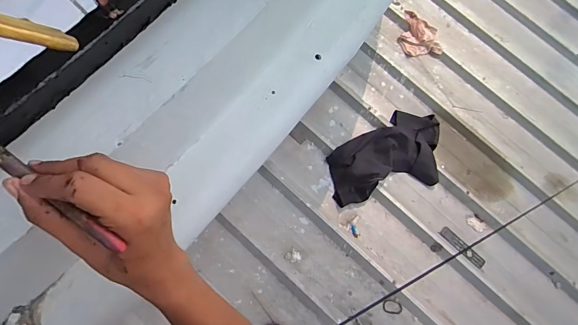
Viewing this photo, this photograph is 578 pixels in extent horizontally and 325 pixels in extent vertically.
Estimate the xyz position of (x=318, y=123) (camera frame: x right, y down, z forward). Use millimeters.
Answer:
(128, -167, 1566)

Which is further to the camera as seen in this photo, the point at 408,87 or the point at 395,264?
the point at 408,87

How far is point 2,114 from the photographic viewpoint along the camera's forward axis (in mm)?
288

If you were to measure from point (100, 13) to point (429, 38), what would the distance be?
67.15 inches

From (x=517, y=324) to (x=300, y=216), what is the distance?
3.443 ft

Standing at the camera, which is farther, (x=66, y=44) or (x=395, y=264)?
(x=395, y=264)

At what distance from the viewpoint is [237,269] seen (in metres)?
1.357

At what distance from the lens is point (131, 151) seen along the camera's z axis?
1.213 feet

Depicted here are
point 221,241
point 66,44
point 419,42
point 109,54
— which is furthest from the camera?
point 419,42

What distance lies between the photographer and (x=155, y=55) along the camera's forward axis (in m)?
0.385

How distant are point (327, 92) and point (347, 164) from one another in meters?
0.340

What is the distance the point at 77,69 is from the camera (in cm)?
31.8

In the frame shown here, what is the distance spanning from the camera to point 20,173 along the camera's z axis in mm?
249

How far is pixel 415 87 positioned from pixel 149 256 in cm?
160.1

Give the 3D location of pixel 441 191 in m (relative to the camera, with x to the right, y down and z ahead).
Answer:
(0.645, 0.121, 1.538)

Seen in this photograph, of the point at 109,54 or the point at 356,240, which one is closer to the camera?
the point at 109,54

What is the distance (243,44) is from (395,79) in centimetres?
137.8

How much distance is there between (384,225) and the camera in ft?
4.814

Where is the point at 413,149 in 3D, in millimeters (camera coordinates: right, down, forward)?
(511, -55, 1497)

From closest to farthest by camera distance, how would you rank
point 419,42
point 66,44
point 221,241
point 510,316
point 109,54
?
1. point 66,44
2. point 109,54
3. point 221,241
4. point 510,316
5. point 419,42

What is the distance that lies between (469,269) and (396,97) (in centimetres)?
80.7

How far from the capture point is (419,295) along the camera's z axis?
1413 millimetres

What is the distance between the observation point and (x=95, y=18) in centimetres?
32.3
